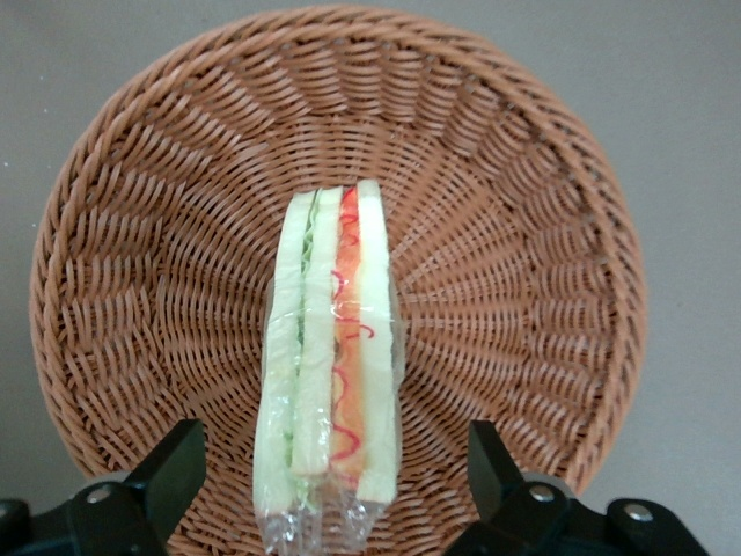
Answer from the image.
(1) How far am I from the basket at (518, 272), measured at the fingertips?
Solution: 0.140 m
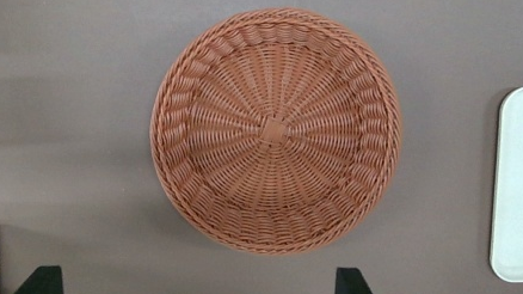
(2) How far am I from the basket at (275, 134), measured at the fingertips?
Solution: 0.429 m
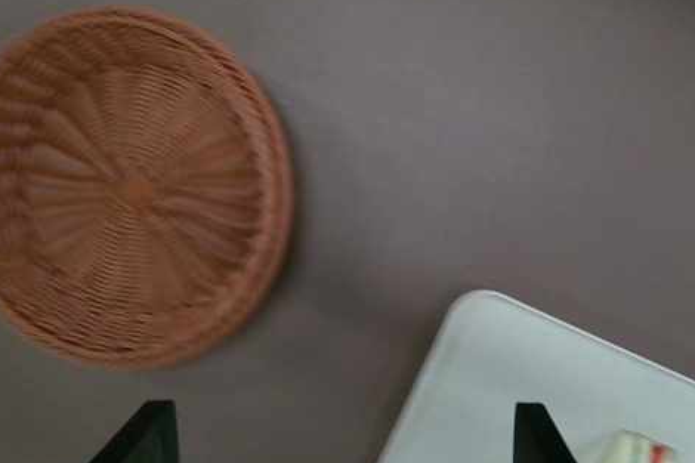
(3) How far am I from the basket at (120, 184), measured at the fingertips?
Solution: 0.418 m
